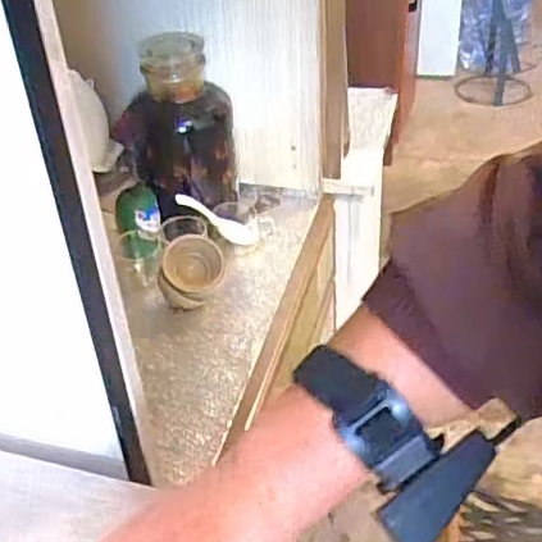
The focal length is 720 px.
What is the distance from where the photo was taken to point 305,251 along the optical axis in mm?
983

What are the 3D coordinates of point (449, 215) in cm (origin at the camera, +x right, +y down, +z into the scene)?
(9.0, -2.8, 37.2)

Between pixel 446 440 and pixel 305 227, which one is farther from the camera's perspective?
pixel 305 227

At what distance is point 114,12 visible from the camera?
1.03 meters

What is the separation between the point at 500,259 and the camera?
1.170ft

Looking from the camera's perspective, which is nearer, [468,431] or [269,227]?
[468,431]

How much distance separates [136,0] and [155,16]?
1.65 inches

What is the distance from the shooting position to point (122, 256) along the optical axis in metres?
0.96

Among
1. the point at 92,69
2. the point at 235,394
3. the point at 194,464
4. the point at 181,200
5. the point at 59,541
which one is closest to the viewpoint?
the point at 59,541

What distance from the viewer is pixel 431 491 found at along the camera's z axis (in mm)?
382

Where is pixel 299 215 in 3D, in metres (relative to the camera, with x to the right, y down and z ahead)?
(0.041, -0.082, 1.065)

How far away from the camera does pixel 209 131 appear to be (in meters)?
0.94

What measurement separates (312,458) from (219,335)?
20.57 inches

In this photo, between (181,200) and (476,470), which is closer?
(476,470)

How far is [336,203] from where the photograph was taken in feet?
3.69

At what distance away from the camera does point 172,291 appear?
0.88m

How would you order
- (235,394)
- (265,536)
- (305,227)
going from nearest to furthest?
1. (265,536)
2. (235,394)
3. (305,227)

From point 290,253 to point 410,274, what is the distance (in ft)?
2.06

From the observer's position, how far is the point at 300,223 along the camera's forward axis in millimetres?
1051

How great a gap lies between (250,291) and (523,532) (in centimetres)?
54.3

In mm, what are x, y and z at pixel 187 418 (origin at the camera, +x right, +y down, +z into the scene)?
(-89, 157, 776)

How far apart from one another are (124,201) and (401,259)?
63.3 cm

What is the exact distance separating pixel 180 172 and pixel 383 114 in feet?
1.95
